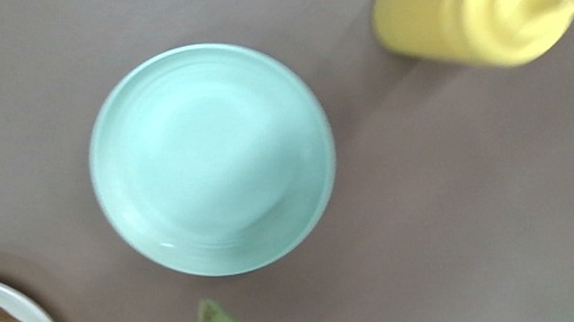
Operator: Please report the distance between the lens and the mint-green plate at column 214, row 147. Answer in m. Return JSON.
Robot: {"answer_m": 0.435}
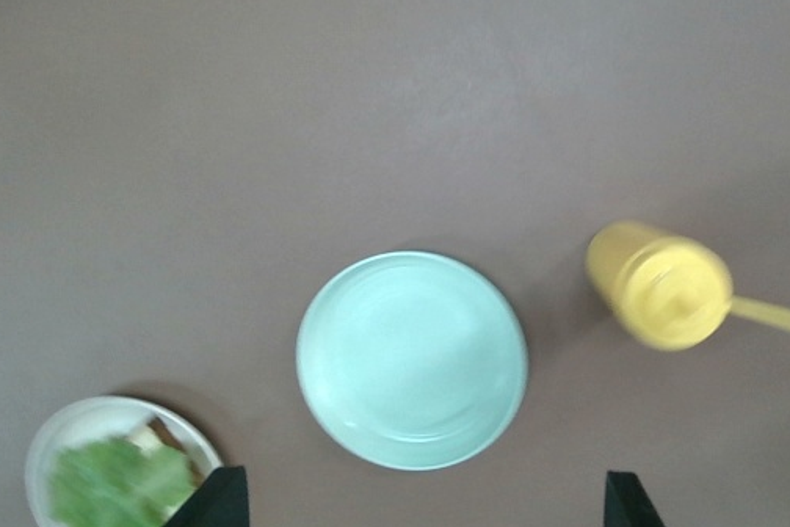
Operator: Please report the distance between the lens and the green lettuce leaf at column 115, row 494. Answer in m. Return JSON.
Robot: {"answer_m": 0.580}
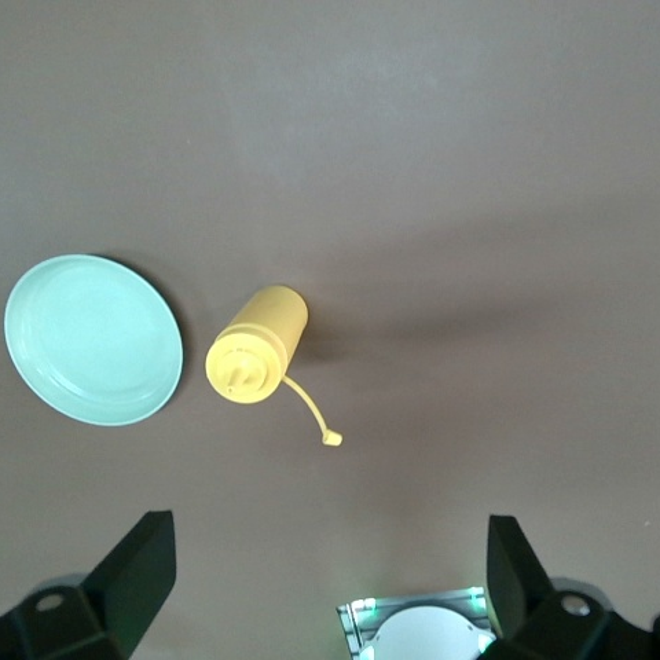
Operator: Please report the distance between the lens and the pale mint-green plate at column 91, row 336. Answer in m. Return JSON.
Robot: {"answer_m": 0.598}
